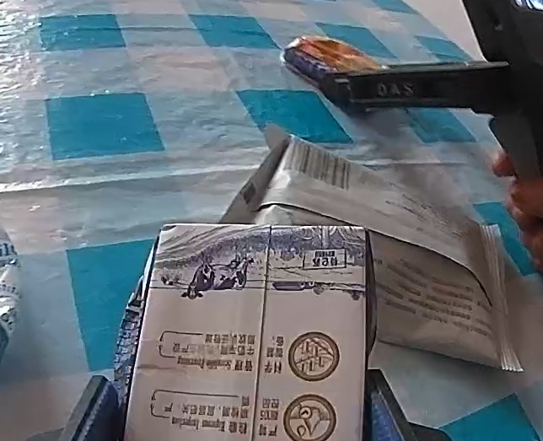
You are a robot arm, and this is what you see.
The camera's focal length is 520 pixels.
Measured point to point, the surface at (92,23) and the surface at (508,353) are 330 mm apart.
The picture puts the surface at (508,353) at a depth of 214 mm.
The picture puts the surface at (363,295) at a depth of 122 mm.
Measured in 3D, the distance from the surface at (532,108) to the surface at (363,295) is 147 mm.
The estimated depth of the surface at (432,254) from the camera is 215 mm.
Along the optical axis, the surface at (92,23) is offset behind the surface at (532,108) by 123 mm.
